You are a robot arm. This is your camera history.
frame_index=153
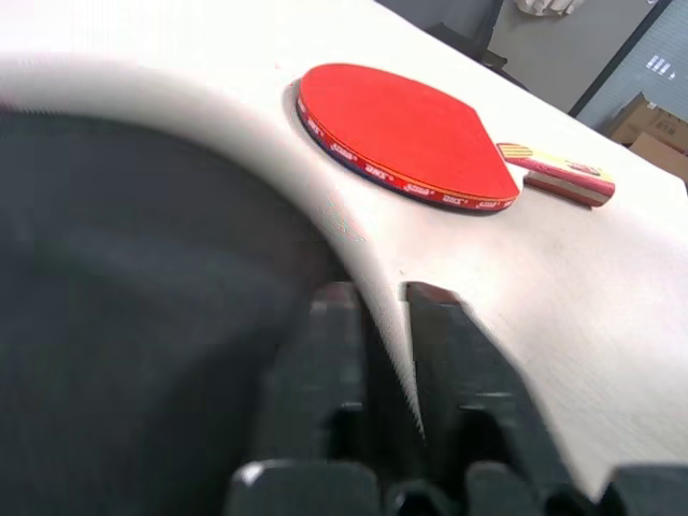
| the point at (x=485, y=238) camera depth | 0.279 metres |
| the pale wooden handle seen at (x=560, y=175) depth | 0.356 metres |
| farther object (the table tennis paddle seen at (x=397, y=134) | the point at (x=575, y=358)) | the table tennis paddle seen at (x=397, y=134) |
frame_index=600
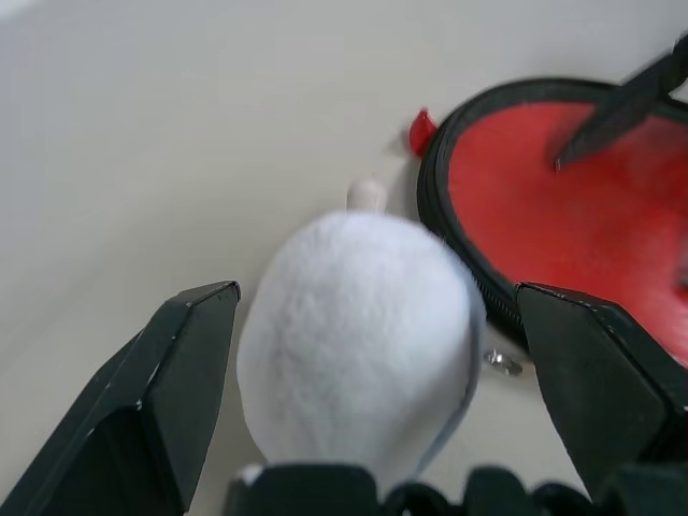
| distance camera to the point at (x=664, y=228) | 0.191 metres |
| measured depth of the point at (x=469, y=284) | 0.116 metres |
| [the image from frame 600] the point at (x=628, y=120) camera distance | 0.195 metres |
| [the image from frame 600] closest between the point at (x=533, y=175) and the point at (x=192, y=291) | the point at (x=192, y=291) |
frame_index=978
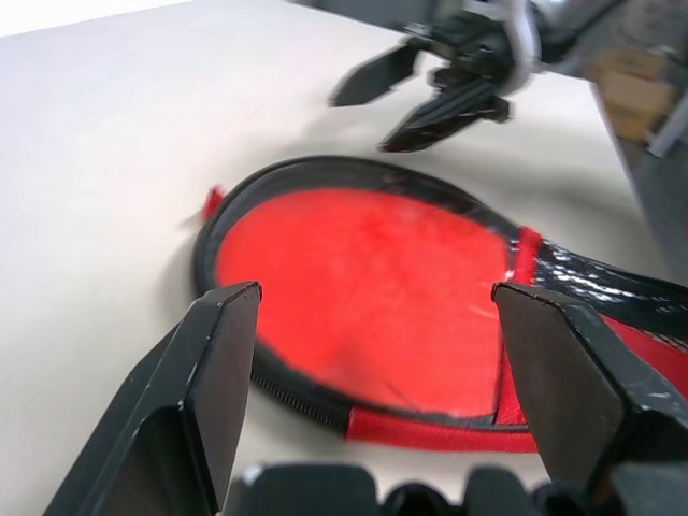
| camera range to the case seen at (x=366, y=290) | 0.208 metres |
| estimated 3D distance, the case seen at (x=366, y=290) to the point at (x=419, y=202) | 0.090 metres |
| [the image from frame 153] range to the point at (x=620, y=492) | 0.051 metres |
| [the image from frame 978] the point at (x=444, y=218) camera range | 0.264 metres |
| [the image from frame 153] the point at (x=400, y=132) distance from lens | 0.311 metres |
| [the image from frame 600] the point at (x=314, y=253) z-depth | 0.106 metres |
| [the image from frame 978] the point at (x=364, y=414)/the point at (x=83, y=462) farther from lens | the point at (x=364, y=414) |
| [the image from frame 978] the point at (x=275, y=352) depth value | 0.159 metres |
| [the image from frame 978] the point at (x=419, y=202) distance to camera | 0.271 metres |
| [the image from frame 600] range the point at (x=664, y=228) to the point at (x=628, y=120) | 0.053 metres |
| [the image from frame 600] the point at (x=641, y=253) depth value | 0.184 metres |
